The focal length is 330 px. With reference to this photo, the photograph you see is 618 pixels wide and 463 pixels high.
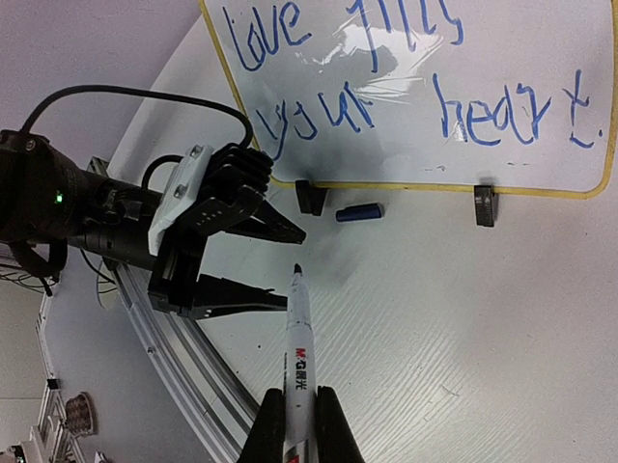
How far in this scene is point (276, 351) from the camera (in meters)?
0.32

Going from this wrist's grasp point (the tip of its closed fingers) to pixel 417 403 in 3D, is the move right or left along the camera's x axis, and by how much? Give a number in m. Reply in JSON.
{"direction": "right", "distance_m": 0.092}

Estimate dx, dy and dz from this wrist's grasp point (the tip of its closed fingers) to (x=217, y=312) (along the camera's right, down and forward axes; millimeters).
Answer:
(-64, 7, 140)

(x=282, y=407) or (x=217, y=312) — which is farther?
(x=217, y=312)

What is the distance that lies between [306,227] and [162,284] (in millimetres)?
169

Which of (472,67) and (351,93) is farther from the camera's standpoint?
(351,93)

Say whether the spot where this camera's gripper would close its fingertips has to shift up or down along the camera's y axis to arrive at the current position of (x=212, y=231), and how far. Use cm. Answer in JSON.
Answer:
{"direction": "up", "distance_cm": 5.2}

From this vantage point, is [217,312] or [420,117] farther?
[217,312]

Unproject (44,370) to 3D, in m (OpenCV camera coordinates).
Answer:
(-0.723, 0.389, 0.686)

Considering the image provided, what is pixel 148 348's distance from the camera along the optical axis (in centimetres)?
40.6

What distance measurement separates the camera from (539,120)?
167 mm

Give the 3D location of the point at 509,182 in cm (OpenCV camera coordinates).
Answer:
(15.0, -3.6, 20.7)

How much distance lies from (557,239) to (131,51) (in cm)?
75.1

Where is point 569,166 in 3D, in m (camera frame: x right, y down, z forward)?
(0.182, -0.045, 0.173)

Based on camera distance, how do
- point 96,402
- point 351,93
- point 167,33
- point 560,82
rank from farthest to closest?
point 167,33, point 96,402, point 351,93, point 560,82

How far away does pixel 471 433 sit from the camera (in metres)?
0.21

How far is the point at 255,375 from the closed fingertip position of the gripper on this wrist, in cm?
25.7

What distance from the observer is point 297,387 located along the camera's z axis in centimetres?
8.9

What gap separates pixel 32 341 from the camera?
0.99 metres

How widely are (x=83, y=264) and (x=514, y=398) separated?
2.454 ft

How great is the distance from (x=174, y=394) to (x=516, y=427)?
379 millimetres

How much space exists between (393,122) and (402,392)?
0.696ft

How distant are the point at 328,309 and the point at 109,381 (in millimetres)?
437

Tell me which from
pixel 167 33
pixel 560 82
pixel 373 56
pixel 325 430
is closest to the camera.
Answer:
pixel 325 430

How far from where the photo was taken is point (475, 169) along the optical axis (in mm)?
215

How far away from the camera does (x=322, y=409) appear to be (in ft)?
0.25

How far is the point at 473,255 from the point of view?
0.24m
